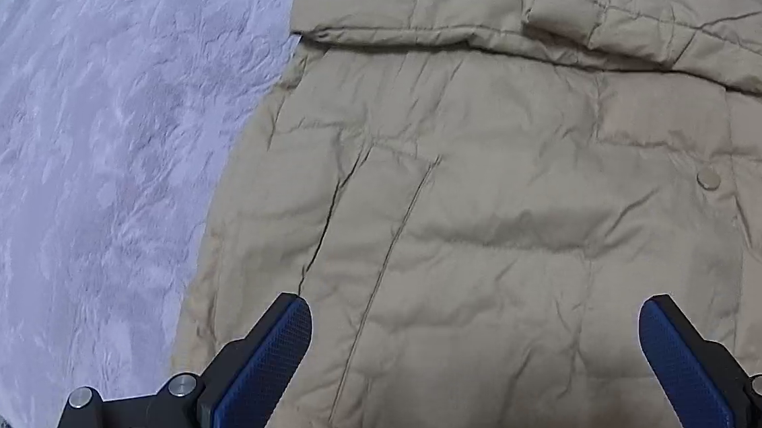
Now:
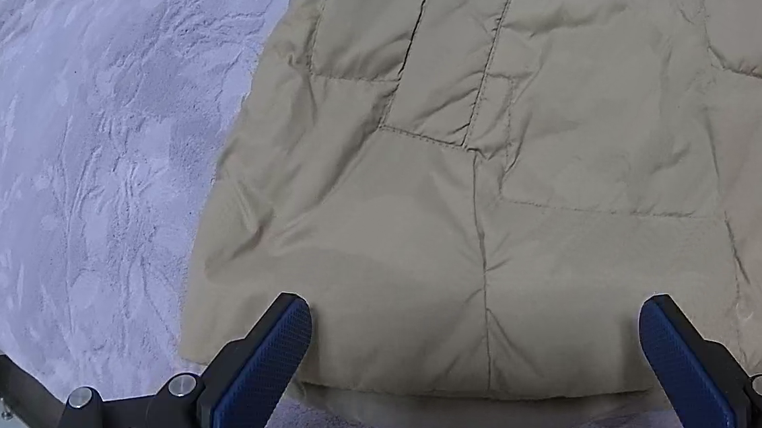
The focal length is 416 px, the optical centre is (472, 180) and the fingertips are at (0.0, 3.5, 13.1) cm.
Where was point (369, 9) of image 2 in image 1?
[255, 289]
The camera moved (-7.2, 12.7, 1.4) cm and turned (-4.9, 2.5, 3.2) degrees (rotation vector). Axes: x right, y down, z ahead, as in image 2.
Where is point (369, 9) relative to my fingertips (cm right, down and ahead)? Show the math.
Match in image 1: (255, 289)
Lens distortion: too large to triangulate
Estimated depth: about 18.1 cm
Right of the camera: about -4.9 cm
Down from the camera: about -8.1 cm
From the fingertips = (right, down, depth) - fingertips = (-4.9, -8.1, 18.1) - (0.0, 3.5, 13.1) = (-4.9, -11.6, 5.0) cm
Would closing now pinch that exact spot? no
